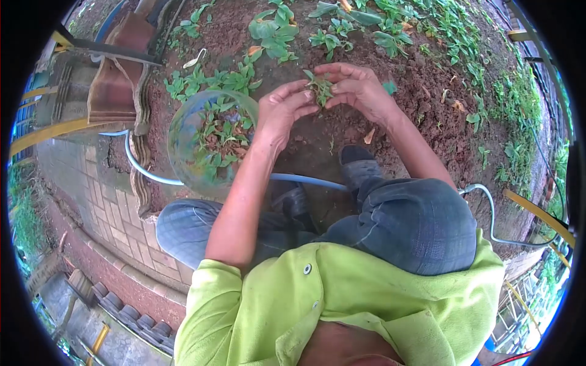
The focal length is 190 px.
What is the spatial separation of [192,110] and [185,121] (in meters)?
0.032

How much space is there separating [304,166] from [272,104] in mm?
256

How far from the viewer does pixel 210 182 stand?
457mm

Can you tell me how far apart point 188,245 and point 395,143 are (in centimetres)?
39.6

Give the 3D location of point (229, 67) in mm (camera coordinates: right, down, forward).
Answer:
(-181, -328, 409)

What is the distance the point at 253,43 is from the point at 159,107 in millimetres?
351

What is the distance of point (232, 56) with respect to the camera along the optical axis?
0.396m

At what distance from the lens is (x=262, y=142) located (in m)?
0.262

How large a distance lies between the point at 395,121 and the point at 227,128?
1.226 feet

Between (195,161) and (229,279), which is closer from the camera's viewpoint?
(229,279)

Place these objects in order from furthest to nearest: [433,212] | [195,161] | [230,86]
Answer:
1. [195,161]
2. [230,86]
3. [433,212]

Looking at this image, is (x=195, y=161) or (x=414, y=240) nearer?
(x=414, y=240)

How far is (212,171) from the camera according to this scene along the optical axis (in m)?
0.468

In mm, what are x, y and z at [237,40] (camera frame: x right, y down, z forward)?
(-164, -415, 384)

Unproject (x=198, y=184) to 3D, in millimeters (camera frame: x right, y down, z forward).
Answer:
(-237, -8, 413)

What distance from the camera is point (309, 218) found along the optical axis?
547 millimetres

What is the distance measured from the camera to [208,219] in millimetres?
296

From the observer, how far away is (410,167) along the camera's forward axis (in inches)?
11.15

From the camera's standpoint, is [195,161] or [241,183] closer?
[241,183]

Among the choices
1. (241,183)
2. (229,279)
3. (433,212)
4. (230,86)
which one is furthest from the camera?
(230,86)

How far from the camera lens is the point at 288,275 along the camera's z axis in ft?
0.705

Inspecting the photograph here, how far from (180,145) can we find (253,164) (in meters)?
0.281

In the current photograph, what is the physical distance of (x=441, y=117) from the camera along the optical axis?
0.403m
